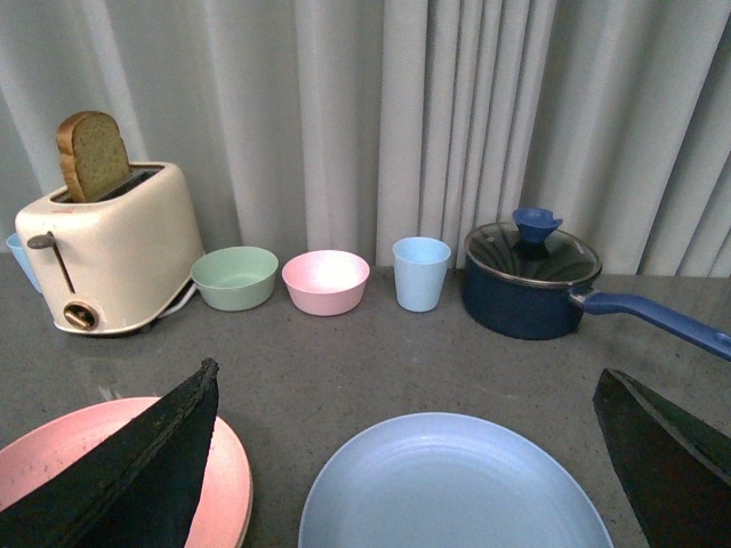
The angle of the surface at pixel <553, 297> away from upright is 0 deg.
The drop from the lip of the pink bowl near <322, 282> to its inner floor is 4.0 centimetres.
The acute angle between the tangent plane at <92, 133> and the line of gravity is 2 deg.
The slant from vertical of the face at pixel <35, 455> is 54 deg.
